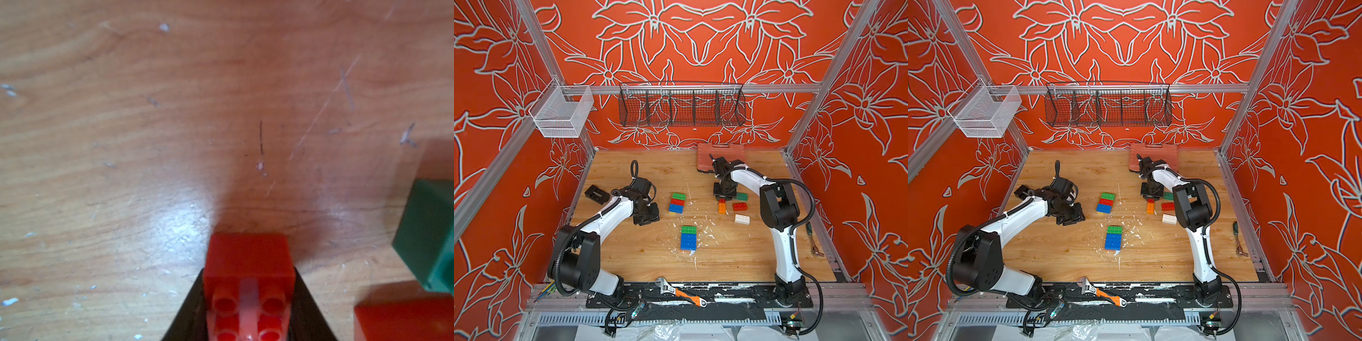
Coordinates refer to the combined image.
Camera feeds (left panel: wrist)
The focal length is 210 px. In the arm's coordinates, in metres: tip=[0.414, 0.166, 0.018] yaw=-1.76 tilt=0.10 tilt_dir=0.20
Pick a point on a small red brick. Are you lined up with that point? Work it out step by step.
Small red brick: at (248, 258)
Spot straight below the gripper: (251, 279)
Gap right in the picture: about -0.002 m
Gap up in the picture: about 0.021 m
Picture right, in the arm's axes = (cos(yaw), sin(yaw)) = (cos(-1.76), sin(-1.76)) = (-0.188, -0.982)
Picture up, in the arm's axes = (-sin(yaw), cos(yaw)) = (0.982, -0.188)
Move = gap right * picture right + gap up * picture up = -0.002 * (-0.188, -0.982) + 0.021 * (0.982, -0.188) = (0.021, -0.002) m
Target = tip + move = (0.414, 0.166) + (0.021, -0.002) = (0.435, 0.164) m
Distance to move = sqrt(0.021^2 + (-0.002)^2) = 0.021 m
Lined up (within 0.02 m)? 0.021 >= 0.02, so no
